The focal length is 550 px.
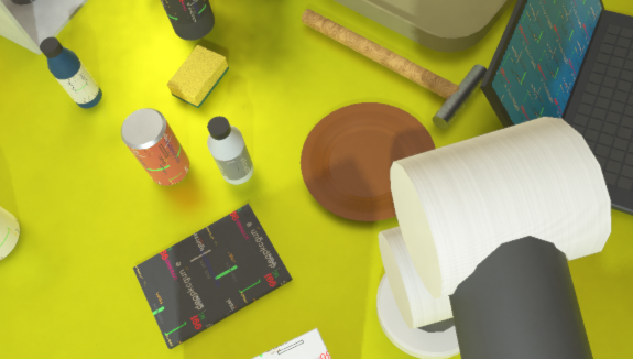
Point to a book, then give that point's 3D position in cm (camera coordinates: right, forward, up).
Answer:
(210, 275), at (-14.8, 75.9, -13.5)

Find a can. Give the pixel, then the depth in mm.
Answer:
(155, 145), 741 mm

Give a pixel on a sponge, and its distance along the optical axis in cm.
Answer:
(198, 76), 89.1 cm

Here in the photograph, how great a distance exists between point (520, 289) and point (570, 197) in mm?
65

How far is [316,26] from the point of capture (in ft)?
3.06

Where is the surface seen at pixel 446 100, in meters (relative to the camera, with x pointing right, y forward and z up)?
(0.190, 0.845, 0.115)

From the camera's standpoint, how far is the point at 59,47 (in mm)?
816

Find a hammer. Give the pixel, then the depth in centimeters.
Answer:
[404, 67], 87.4 centimeters

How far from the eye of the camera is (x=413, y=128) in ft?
2.74

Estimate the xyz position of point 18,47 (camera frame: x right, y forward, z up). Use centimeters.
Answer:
(-55.4, 99.7, 24.5)

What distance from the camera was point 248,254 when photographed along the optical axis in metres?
0.77

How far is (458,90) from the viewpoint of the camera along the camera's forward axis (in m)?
0.84

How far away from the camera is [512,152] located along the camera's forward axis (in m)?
0.37

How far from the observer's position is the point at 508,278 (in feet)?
1.15

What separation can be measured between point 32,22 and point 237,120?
47.0cm

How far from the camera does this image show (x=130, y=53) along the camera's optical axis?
967mm
